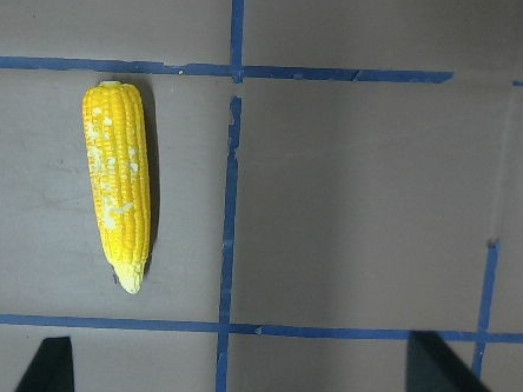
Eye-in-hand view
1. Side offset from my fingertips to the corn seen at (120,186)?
Left 7.2cm.
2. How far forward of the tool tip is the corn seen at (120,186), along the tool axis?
27.9cm.
